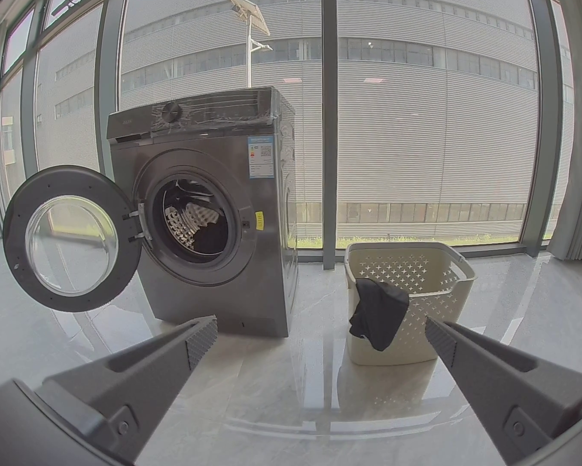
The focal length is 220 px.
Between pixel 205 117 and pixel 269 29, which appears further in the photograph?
pixel 269 29

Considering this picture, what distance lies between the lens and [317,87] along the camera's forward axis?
3.263 feet

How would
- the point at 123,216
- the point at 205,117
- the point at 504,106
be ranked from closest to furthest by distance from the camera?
the point at 205,117, the point at 123,216, the point at 504,106

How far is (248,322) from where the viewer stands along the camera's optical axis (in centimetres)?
79.2

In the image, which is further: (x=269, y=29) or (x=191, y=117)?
(x=269, y=29)

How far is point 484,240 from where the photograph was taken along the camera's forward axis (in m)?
1.161

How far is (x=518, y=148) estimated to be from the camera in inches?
35.21

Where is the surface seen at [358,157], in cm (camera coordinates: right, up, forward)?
(34.8, 39.2, 107.9)

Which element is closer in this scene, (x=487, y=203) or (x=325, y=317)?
(x=325, y=317)

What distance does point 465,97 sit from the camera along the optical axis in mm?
858

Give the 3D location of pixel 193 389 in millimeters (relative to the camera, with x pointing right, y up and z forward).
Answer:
(-317, -503, 622)

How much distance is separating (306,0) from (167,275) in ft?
4.916

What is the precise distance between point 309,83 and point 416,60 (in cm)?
59.4

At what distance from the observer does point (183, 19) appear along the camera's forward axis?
936mm

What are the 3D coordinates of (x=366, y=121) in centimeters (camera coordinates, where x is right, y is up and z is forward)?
(37.6, 56.3, 100.1)

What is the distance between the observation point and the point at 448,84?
2.790 ft

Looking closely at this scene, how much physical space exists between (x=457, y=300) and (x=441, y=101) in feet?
3.363

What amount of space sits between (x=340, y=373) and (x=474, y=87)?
1.530m

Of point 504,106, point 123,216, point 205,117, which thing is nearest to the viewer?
point 205,117

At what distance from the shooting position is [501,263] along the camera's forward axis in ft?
3.469

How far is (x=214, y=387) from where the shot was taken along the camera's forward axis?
635 mm

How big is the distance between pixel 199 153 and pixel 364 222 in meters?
0.938

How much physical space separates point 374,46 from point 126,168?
4.024 ft
